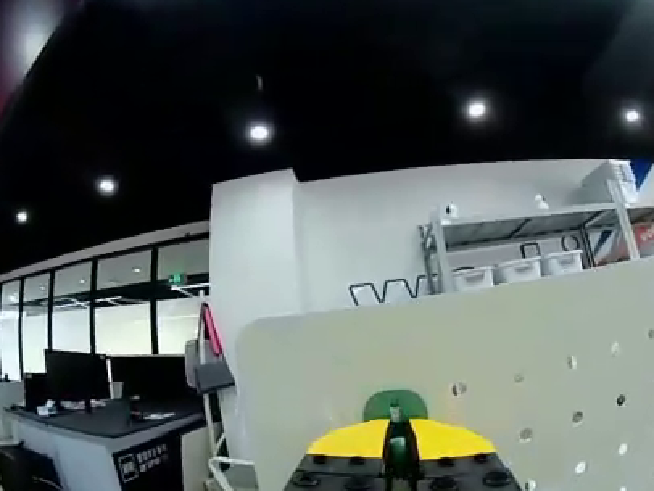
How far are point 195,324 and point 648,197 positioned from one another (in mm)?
4985

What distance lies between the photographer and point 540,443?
100 mm

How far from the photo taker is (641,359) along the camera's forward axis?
3.87 inches

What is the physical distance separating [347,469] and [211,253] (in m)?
2.685

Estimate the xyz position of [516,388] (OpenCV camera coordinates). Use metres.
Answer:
(0.072, 0.057, 0.109)

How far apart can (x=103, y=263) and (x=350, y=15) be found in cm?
386.4

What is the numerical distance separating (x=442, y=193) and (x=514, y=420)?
2.831 metres

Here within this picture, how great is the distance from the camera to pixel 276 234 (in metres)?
2.544

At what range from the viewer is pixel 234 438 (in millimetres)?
2104

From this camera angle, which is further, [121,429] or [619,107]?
[619,107]

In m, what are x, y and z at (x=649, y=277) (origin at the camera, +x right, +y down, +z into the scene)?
(0.153, 0.014, 0.108)

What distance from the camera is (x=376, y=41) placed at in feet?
7.001

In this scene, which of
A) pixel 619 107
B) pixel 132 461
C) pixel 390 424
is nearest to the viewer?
pixel 390 424

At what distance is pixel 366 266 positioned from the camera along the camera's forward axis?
104.08 inches

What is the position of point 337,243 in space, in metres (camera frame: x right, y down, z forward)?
(0.083, -0.013, 2.743)

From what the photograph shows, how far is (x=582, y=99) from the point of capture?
2.290 meters

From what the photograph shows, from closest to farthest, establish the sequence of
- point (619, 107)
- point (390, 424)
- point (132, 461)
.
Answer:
point (390, 424) → point (132, 461) → point (619, 107)

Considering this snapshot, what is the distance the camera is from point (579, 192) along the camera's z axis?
2.485 metres

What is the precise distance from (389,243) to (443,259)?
0.803 meters

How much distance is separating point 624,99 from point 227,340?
4.186 meters

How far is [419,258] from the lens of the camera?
2595 mm

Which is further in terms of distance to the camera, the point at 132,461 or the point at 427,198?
the point at 427,198

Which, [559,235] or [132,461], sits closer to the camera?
[132,461]
